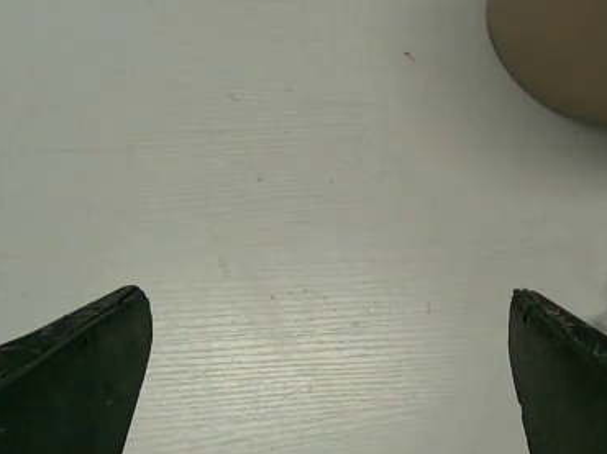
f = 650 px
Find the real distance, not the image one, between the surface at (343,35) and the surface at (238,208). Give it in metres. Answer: roughly 0.147m
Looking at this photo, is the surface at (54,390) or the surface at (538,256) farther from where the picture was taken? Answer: the surface at (538,256)
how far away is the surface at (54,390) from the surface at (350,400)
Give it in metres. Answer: roughly 0.257m
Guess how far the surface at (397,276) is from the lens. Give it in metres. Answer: roughly 0.375m
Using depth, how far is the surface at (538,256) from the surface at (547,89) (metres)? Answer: roughly 0.115m
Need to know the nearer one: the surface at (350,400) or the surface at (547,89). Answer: the surface at (350,400)
